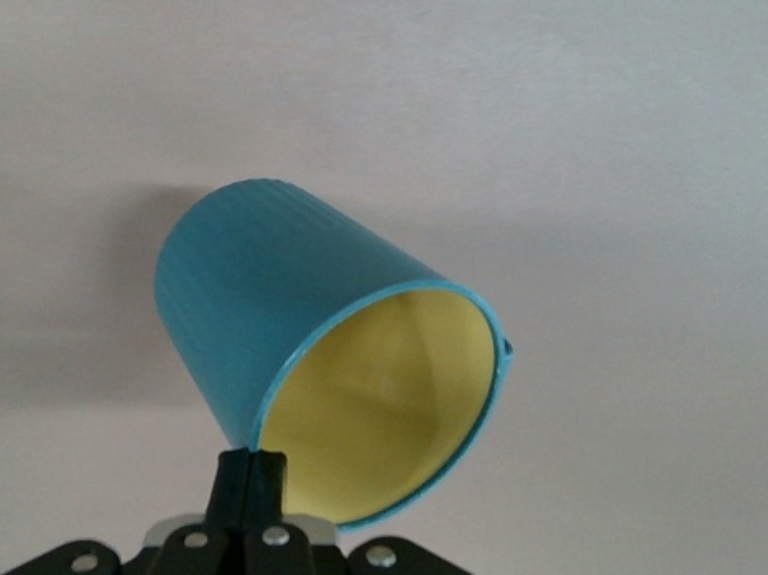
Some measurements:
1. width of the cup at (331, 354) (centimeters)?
Best guess: 6.9 centimeters.
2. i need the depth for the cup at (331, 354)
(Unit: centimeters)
23.5 centimeters, roughly.
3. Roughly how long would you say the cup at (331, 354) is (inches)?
Probably 4.5 inches.
